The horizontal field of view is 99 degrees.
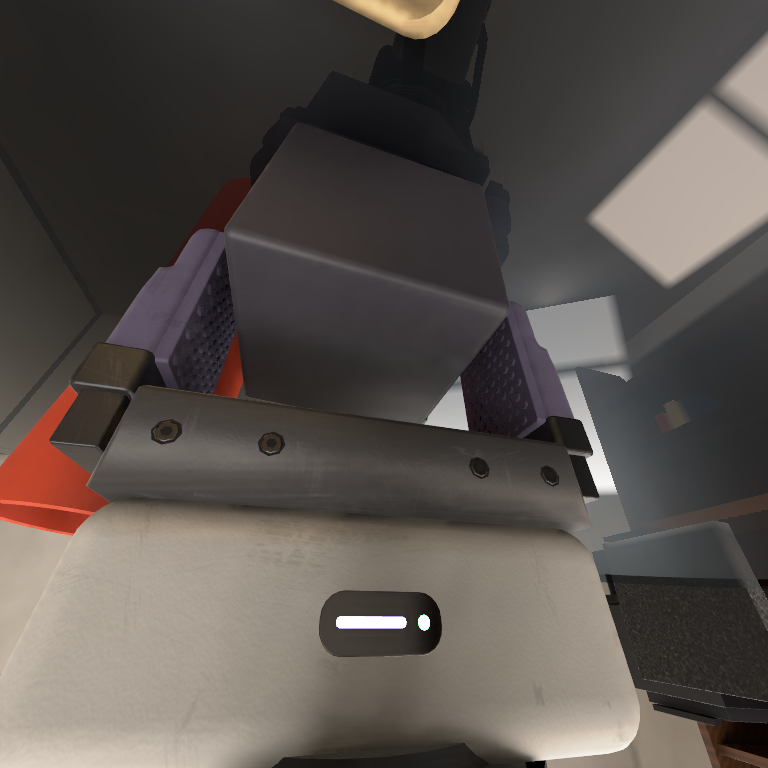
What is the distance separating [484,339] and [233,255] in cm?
5.8

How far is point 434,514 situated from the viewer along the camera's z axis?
0.204 ft

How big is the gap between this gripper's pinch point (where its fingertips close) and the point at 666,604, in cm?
154.6

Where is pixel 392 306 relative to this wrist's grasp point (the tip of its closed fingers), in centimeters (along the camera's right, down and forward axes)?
(0.9, 1.2, -5.4)

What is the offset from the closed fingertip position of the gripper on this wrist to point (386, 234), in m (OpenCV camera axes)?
(0.007, -0.005, -0.053)

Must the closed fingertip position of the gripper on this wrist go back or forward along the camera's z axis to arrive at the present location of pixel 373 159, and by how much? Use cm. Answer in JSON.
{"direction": "back", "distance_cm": 3.2}

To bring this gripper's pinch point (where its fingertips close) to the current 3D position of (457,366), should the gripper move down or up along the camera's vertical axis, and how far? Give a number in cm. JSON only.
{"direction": "down", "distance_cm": 2.5}

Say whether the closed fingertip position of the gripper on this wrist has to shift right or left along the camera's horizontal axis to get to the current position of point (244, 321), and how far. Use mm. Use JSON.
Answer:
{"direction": "left", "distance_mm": 28}

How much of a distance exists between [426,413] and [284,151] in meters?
0.084

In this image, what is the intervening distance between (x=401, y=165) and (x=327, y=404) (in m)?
0.077

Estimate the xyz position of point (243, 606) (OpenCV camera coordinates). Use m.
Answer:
(-0.020, 0.032, 0.046)

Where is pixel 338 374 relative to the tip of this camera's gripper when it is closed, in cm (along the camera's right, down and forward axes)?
(-0.7, 2.7, -3.3)

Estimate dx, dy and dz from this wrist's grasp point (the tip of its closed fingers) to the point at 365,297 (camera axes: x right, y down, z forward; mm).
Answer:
(3, 10, -56)

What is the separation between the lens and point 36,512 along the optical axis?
0.121 m

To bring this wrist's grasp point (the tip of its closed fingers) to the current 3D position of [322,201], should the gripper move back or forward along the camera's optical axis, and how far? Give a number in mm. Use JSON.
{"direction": "back", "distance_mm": 52}

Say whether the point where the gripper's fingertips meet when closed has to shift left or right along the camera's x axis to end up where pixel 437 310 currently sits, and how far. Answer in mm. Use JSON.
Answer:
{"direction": "right", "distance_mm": 19}

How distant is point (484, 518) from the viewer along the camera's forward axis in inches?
2.54

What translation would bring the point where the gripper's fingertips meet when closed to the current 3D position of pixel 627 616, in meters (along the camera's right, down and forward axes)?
(0.900, 0.882, 1.073)

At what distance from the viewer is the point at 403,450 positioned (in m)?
0.068

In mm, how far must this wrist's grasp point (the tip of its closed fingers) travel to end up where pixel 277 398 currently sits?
49
